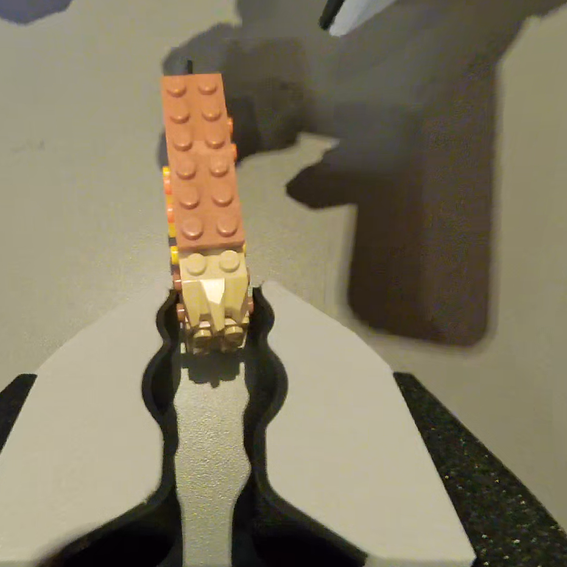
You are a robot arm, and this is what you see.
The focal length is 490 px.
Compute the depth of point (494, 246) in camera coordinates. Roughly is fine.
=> 0.18m.
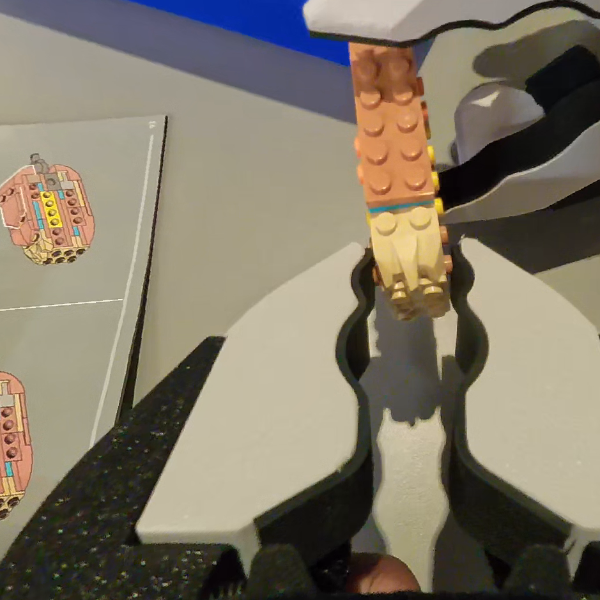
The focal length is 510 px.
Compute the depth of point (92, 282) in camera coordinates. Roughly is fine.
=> 0.23m.
